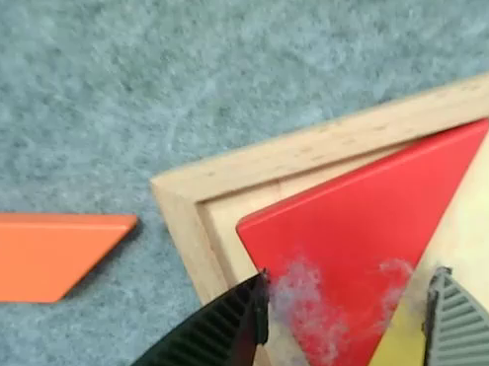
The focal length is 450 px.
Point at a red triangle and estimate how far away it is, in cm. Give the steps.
Position in the image: (341, 246)
Edges: (285, 199), (415, 266)
Size in the image = √((415 − 285)² + (266 − 199)²) = 146 px
Actual size ≈ 4.0 cm
Depth = focal length × actual size ÷ size in the image = 450 × 4.0 ÷ 146 = 12.3 cm
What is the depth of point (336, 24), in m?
0.112
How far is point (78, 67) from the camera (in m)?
0.117
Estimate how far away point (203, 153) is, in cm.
12.3
